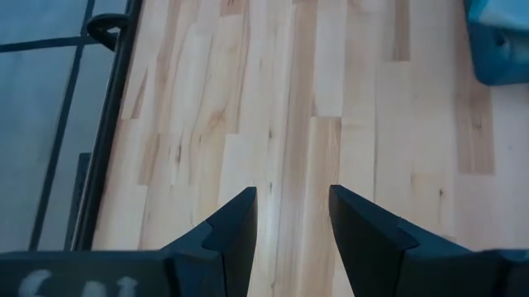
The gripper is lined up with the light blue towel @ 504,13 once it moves 23.4 cm right and 9.6 cm up.
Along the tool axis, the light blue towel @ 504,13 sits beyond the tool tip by 21.1 cm.
